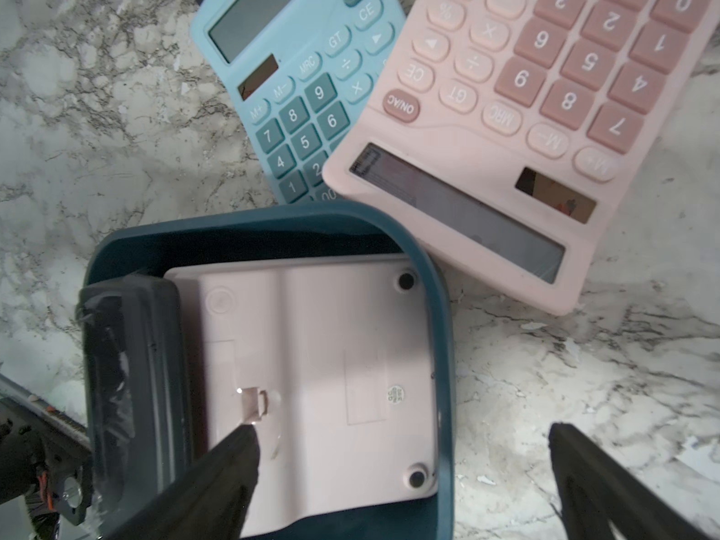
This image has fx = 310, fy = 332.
- Suppose this picture is shown in a mirrored, selfie-style preview. Does the light blue calculator at (295, 55) appear on the left or right side of the pink calculator at (496, 145)? Return JSON.
- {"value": "right"}
- Pulling a blind down over this picture from the top, which disappears first: the light blue calculator at (295, 55) or the pink calculator at (496, 145)? Return JSON.
- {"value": "the light blue calculator"}
- If the pink calculator at (496, 145) slides right in the image, does the sideways gap between it and the light blue calculator at (295, 55) get smaller? Return JSON.
- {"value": "no"}
- After applying np.flipud to the image, which would appear lower, the light blue calculator at (295, 55) or the pink calculator at (496, 145)? Return JSON.
- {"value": "the light blue calculator"}
